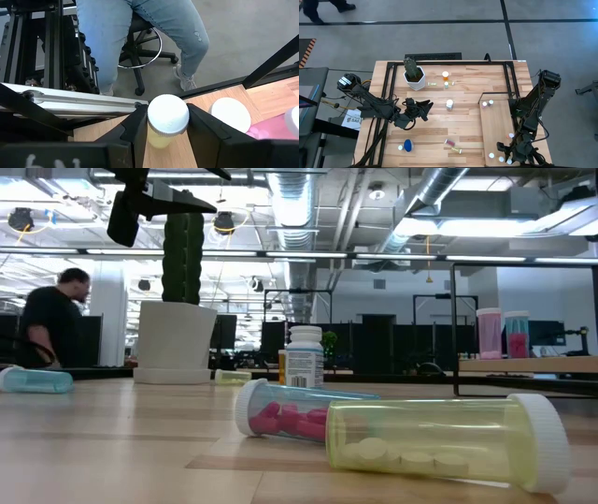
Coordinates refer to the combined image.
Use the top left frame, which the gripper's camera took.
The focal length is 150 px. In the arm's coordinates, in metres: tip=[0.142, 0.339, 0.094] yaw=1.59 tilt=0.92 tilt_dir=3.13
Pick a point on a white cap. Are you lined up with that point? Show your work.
White cap: pixel (166, 118)
Where the gripper would land if lowered straight down: (166, 111)
Gap right in the image ≈ -0.002 m
Gap up in the image ≈ -0.011 m
Image right, in the arm's axes = (cos(yaw), sin(yaw)) = (cos(1.59), sin(1.59)) = (-0.019, 1.000)
Image up, in the arm's axes = (-sin(yaw), cos(yaw)) = (-1.000, -0.019)
Move = gap right · image right + gap up · image up = -0.002 · (-0.019, 1.000) + (-0.011) · (-1.000, -0.019) = (0.011, -0.002) m
Target = tip + move = (0.142, 0.339) + (0.011, -0.002) = (0.153, 0.337) m
Length of the move = √(0.011² + (-0.002)²) = 0.011 m
Lined up (within 0.02 m)? 0.011 < 0.02, so yes
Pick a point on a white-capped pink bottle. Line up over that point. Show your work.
White-capped pink bottle: pixel (232, 114)
Where the gripper would land if lowered straight down: (166, 111)
Gap right in the image ≈ 0.042 m
Gap up in the image ≈ -0.006 m
Image right, in the arm's axes = (cos(yaw), sin(yaw)) = (cos(1.59), sin(1.59)) = (-0.019, 1.000)
Image up, in the arm's axes = (-sin(yaw), cos(yaw)) = (-1.000, -0.019)
Move = gap right · image right + gap up · image up = 0.042 · (-0.019, 1.000) + (-0.006) · (-1.000, -0.019) = (0.005, 0.042) m
Target = tip + move = (0.142, 0.339) + (0.005, 0.042) = (0.147, 0.381) m
Length of the move = √(0.005² + 0.042²) = 0.042 m
Lined up before moving (within 0.02 m)? 0.042 ≥ 0.02, so no
